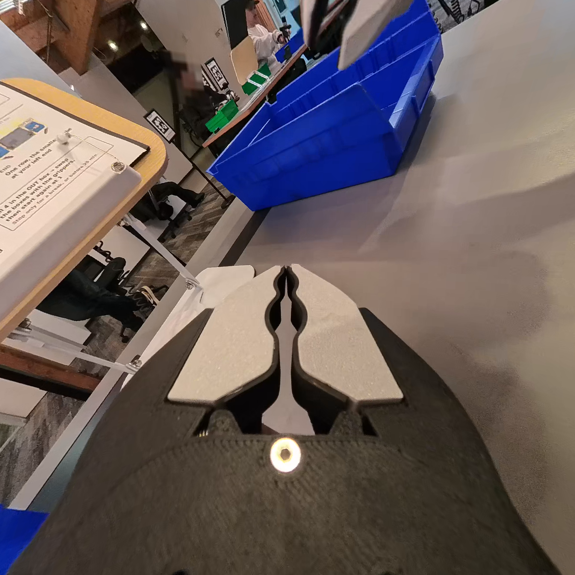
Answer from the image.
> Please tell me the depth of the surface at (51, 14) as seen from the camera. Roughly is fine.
Approx. 428 centimetres
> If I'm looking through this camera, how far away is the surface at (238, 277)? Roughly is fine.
Approx. 33 centimetres
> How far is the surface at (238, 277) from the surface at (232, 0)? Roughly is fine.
Approx. 258 centimetres
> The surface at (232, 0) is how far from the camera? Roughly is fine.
Approx. 178 centimetres
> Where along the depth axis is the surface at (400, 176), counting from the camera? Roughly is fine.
Approx. 26 centimetres
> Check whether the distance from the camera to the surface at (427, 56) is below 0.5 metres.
Yes
